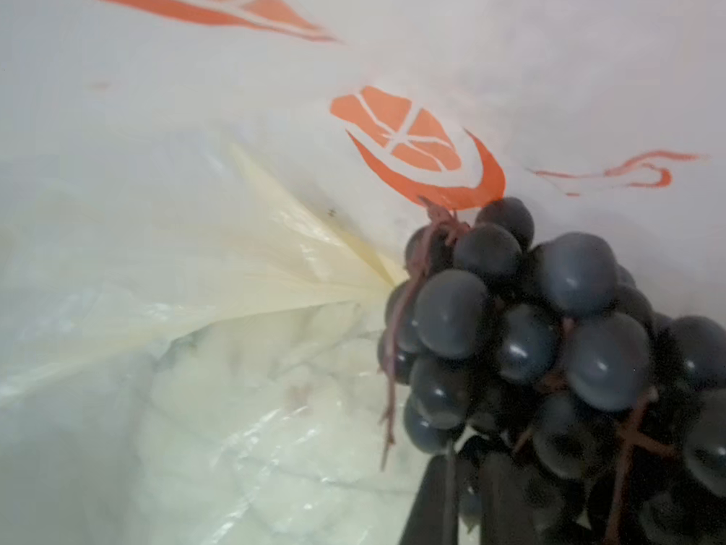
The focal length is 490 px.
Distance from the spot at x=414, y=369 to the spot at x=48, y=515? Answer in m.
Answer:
roughly 0.169 m
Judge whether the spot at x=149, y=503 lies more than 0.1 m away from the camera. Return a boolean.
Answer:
true
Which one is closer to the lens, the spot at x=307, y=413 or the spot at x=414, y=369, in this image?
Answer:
the spot at x=414, y=369
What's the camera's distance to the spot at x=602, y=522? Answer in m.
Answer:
roughly 0.097 m
